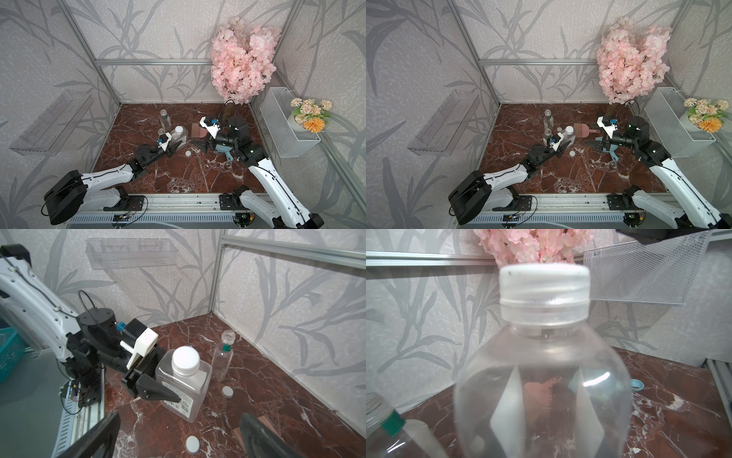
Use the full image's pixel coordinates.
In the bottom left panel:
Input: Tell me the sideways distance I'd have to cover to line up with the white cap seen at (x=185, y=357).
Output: Right 0.007 meters.
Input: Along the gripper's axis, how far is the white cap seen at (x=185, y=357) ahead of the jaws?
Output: 0.088 meters.
